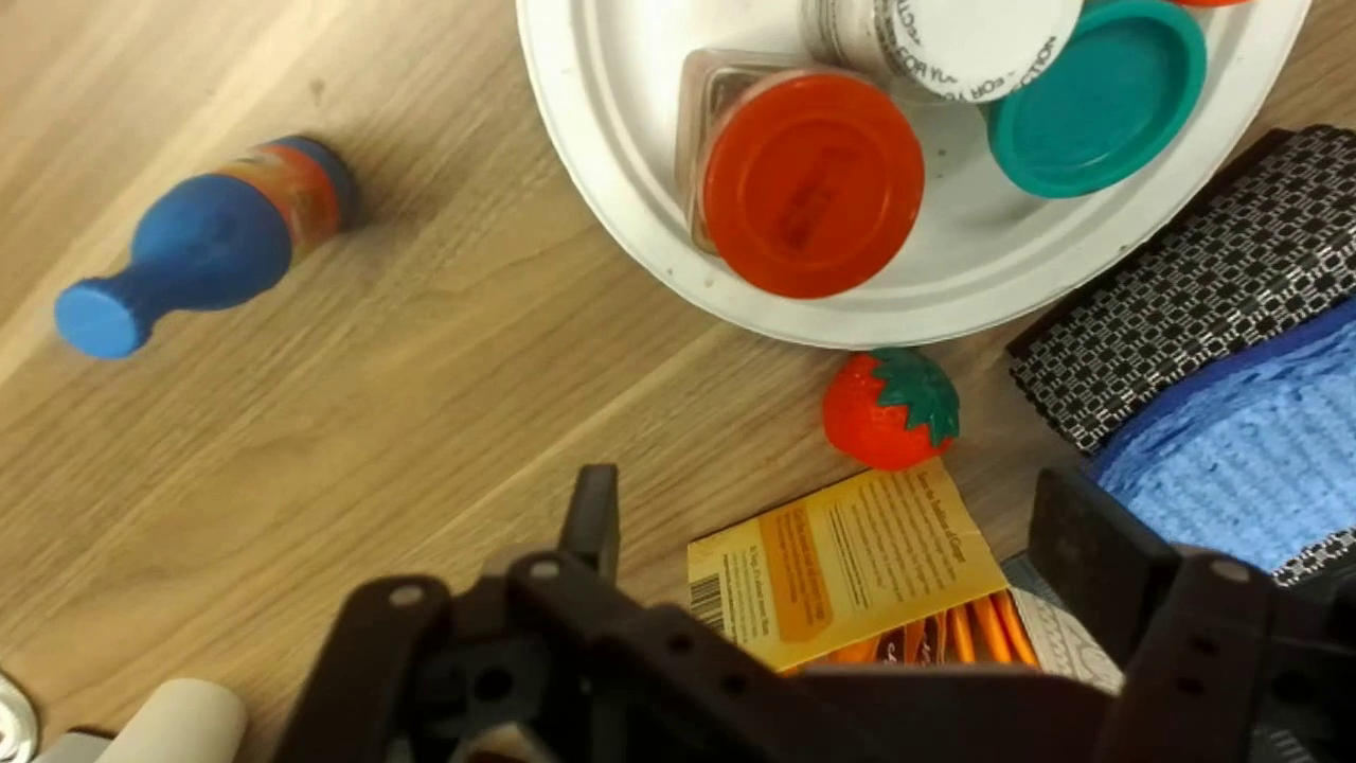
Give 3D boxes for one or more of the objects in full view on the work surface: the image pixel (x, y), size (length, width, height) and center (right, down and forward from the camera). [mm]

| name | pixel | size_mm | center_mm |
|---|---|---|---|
| blue toy bottle | [220, 238] | [28, 25, 110] | [-116, -42, 209] |
| red toy strawberry | [887, 408] | [40, 37, 42] | [73, 4, 274] |

